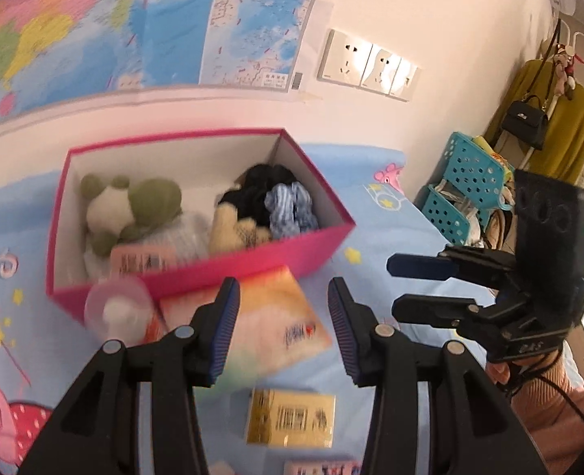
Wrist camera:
depth difference (the point at (x=334, y=95) farther than the point at (x=357, y=360)) (inches) = 11.5
depth difference (the point at (x=335, y=233) farther than the point at (x=290, y=415)) (inches) = 2.7
depth difference (the point at (x=121, y=220) farther than the point at (x=127, y=325)) (inches) = 4.5
dist the point at (x=335, y=233) to the point at (x=176, y=355) (inches) = 7.6
the point at (x=176, y=355) observed depth (inches) = 2.5
d(the point at (x=290, y=415), the point at (x=334, y=95)) (inches) = 17.1
